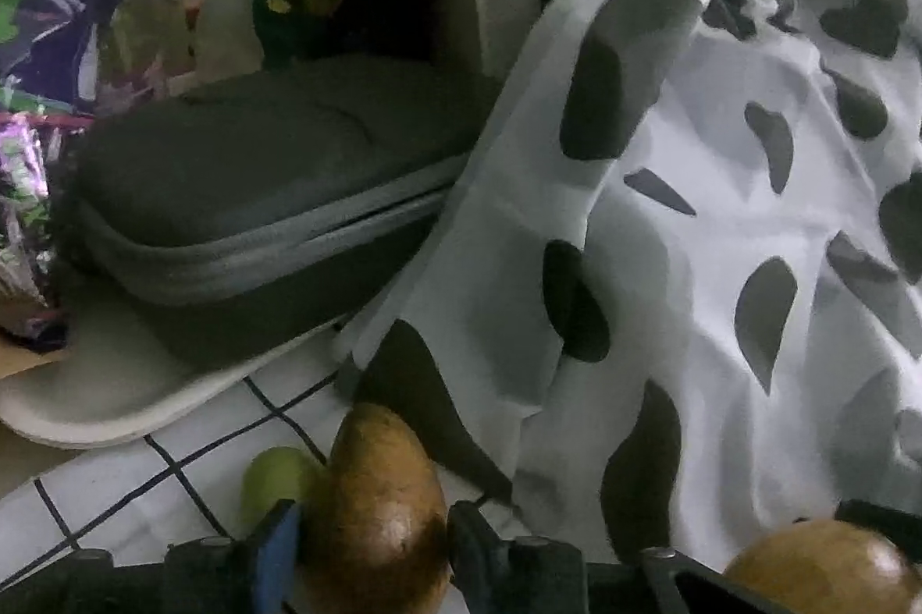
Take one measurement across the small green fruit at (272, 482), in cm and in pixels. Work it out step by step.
True span ≈ 2.7 cm
Edge pixels: (241, 498), (316, 460)
Apparent span = √((316 − 241)² + (498 − 460)²) = 84 px
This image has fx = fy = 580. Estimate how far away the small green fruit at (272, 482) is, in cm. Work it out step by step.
Distance = focal length × true span / apparent span = 580 × 2.7 / 84 = 18.6 cm
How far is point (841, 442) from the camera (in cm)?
16.4
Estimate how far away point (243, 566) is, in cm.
10.1
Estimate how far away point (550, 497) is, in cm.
19.4
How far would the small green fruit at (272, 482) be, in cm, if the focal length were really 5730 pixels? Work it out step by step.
Distance = focal length × true span / apparent span = 5730 × 2.7 / 84 = 184.2 cm
